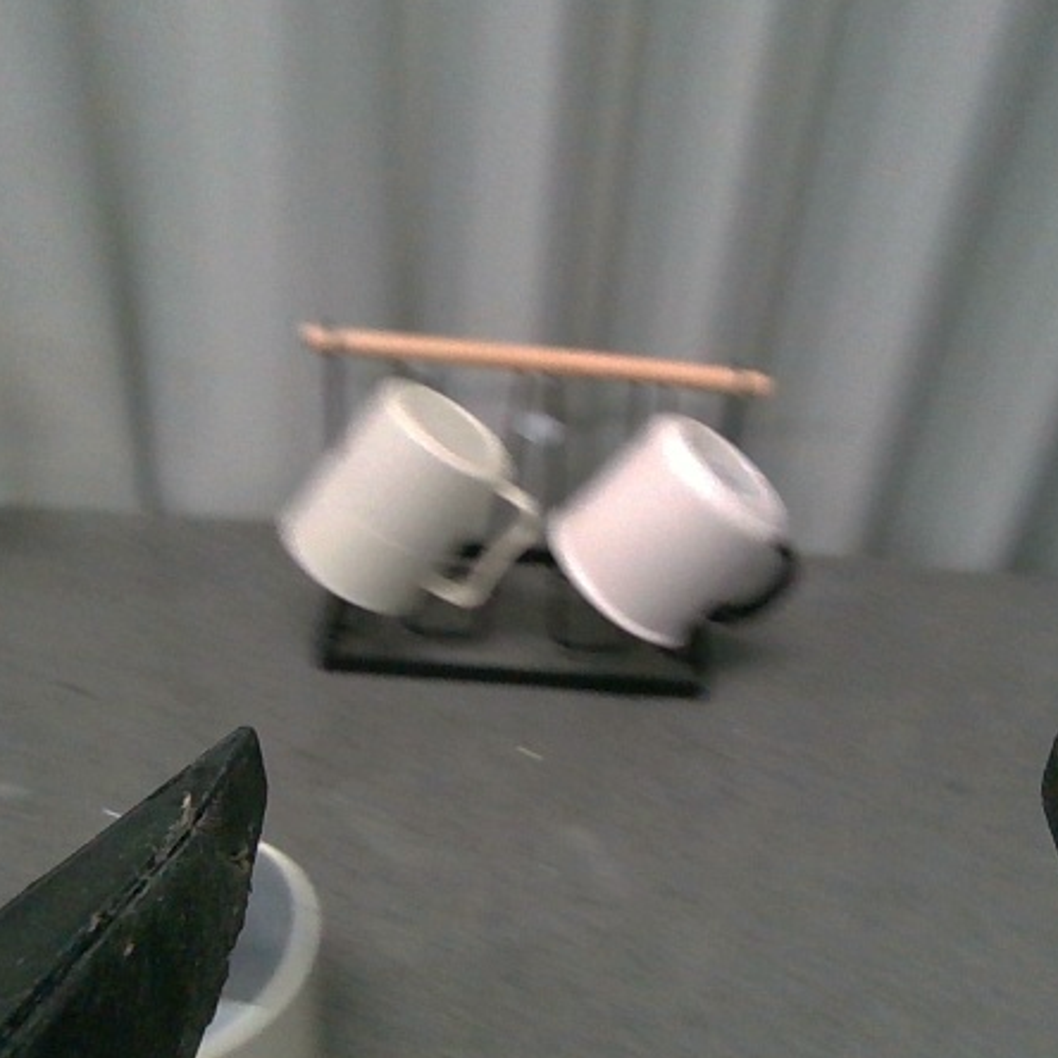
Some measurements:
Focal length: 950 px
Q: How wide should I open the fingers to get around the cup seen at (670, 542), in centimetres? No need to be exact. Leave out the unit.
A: 11
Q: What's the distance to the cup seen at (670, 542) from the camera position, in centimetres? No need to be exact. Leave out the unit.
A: 46
